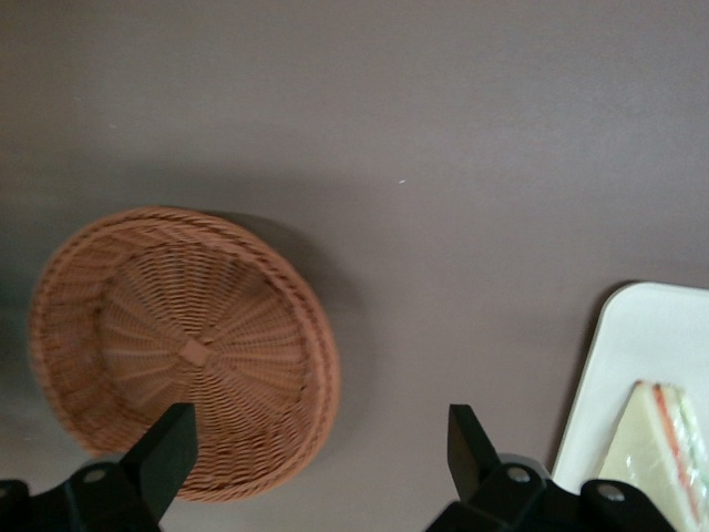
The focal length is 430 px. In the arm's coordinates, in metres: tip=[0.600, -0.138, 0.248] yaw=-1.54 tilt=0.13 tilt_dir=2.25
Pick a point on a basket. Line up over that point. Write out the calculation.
Basket: pixel (163, 307)
Where the gripper would land: (370, 263)
Offset right in the picture: about -0.201 m
Offset up in the picture: about -0.043 m
Picture right, in the arm's axes = (cos(yaw), sin(yaw)) = (cos(-1.54), sin(-1.54)) = (0.031, -1.000)
Picture up, in the arm's axes = (-sin(yaw), cos(yaw)) = (1.000, 0.031)
Move = offset right * picture right + offset up * picture up = -0.201 * (0.031, -1.000) + (-0.043) * (1.000, 0.031) = (-0.049, 0.200) m
Target = tip + move = (0.600, -0.138) + (-0.049, 0.200) = (0.551, 0.062) m
Length of the move = sqrt((-0.049)^2 + 0.200^2) = 0.206 m
Lined up before the move (within 0.02 m)? 0.206 >= 0.02, so no
